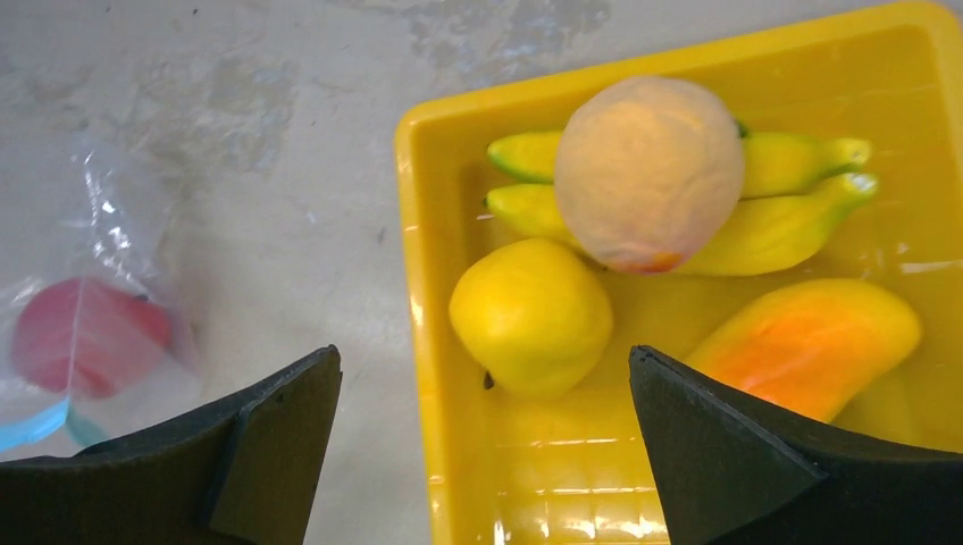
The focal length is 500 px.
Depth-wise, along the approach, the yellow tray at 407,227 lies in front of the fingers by 10.3 cm.
